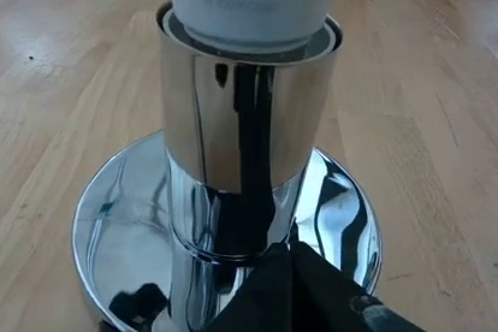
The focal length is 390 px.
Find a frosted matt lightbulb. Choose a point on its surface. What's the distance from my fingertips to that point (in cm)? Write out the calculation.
Where the fingertips would meet: pixel (290, 261), depth: about 11.0 cm
Frosted matt lightbulb: pixel (249, 13), depth: about 6.4 cm
Ahead = object depth - fingertip depth = 6.4 - 11.0 = -4.6 cm
Right of the fingertips: about -1.1 cm
Down from the fingertips: about -4.9 cm
Total distance = sqrt(ahead^2 + right^2 + down^2) = sqrt((-4.6)^2 + (-1.1)^2 + (-4.9)^2) = 6.8 cm
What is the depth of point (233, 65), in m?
0.07
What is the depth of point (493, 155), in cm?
19.2
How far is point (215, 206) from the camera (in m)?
0.09
